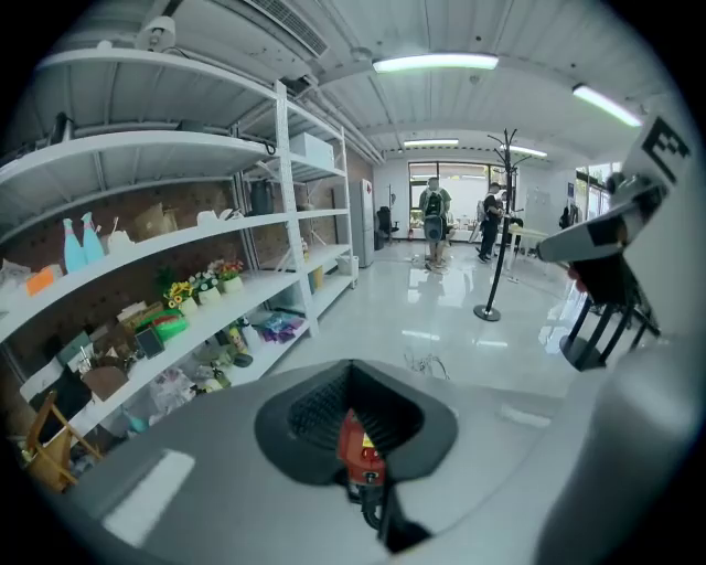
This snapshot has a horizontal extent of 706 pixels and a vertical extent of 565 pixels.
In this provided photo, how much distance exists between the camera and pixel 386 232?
16.178ft

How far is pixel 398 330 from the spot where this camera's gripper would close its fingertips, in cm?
136.9

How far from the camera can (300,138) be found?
1.028 meters

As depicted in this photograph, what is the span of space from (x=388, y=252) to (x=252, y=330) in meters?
3.536

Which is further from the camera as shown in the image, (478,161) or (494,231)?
(478,161)

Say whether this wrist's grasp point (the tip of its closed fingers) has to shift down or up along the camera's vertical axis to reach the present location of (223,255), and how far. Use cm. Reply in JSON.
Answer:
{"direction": "up", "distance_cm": 31.1}

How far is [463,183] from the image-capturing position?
4.054 metres

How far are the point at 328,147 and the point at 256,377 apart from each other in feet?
6.376

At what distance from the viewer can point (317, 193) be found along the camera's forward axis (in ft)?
7.316

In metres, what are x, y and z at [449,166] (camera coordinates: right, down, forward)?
(2.878, -3.687, 3.983)

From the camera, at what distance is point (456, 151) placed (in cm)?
371.2

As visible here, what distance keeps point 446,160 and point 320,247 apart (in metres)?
5.029

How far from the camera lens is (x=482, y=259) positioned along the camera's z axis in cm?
306.6

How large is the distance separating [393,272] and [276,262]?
182.3 centimetres

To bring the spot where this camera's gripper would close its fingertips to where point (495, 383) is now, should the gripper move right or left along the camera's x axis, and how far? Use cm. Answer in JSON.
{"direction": "right", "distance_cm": 89.4}

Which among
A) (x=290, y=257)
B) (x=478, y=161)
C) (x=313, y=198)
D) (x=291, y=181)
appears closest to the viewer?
(x=291, y=181)

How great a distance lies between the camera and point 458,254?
3529mm

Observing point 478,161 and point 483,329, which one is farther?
point 478,161

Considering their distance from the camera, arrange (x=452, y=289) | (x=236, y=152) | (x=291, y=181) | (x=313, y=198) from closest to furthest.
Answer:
(x=236, y=152) < (x=291, y=181) < (x=452, y=289) < (x=313, y=198)

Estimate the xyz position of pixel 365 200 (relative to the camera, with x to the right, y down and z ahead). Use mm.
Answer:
(179, -1407, 2497)

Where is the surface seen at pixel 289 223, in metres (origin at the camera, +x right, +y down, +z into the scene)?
(-0.413, -0.406, 0.978)

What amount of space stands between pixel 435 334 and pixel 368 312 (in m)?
0.670

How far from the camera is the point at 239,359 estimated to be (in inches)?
34.65

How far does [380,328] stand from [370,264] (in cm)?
185.6

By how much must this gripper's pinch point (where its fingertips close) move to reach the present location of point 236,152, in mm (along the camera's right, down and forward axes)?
(-615, -747, 499)

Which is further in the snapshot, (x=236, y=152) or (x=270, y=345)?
(x=270, y=345)

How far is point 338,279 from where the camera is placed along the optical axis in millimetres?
2048
